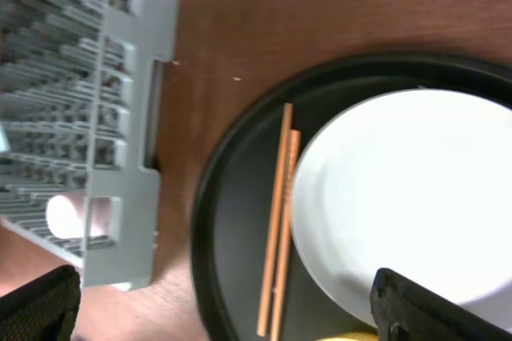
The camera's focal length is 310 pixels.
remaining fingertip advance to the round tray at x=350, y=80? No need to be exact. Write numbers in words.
eight inches
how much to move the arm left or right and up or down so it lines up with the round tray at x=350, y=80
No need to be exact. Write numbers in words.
right: four inches, then up: one inch
